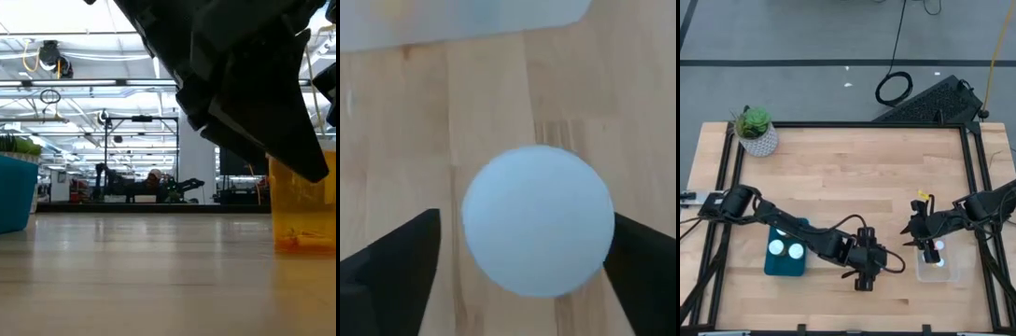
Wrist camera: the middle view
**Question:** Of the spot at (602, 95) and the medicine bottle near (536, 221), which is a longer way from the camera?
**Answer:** The spot at (602, 95)

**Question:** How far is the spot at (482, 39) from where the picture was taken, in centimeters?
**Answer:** 18.4 centimeters

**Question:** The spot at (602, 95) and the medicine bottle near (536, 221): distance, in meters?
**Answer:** 0.110 meters

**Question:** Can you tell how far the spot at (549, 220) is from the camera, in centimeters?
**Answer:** 8.8 centimeters

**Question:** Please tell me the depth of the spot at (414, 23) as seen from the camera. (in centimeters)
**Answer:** 18.2 centimeters

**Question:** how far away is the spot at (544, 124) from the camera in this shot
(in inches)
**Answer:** 6.6 inches

